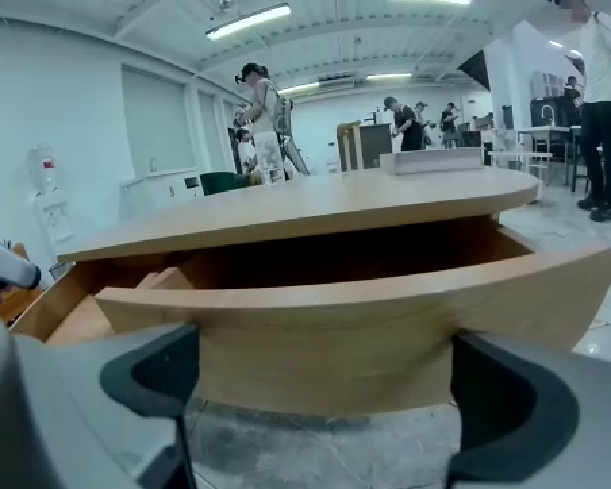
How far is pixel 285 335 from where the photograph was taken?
108 mm

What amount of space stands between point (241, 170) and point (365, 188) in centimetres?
555.0

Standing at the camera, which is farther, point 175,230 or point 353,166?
point 353,166

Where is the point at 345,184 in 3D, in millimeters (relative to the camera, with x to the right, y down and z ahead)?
(60, -91, 296)

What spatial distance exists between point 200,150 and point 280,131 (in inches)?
102.99

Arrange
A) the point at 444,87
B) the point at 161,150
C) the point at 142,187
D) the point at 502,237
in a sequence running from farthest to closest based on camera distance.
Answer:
1. the point at 444,87
2. the point at 161,150
3. the point at 142,187
4. the point at 502,237

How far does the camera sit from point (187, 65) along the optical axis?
2609 millimetres

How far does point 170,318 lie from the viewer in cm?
12.0

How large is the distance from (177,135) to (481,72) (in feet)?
22.737

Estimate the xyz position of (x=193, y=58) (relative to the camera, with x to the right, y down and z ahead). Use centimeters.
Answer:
(-211.3, -328.3, 264.0)

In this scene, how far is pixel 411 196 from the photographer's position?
0.156 m

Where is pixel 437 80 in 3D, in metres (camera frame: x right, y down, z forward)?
(3.657, -4.641, 4.039)

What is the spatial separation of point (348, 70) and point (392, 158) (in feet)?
17.653

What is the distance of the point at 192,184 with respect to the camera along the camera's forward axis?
8.831 ft

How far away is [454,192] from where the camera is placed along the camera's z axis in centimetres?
14.6

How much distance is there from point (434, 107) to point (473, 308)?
6.982m

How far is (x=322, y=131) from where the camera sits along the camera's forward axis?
5.255 metres

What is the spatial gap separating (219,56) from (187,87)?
34.26 inches

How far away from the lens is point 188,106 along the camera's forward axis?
320.2 cm

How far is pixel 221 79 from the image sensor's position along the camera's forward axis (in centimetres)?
361.0

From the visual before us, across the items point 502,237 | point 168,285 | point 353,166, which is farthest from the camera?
point 353,166

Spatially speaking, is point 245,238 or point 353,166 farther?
point 353,166

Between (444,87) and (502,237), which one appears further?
(444,87)
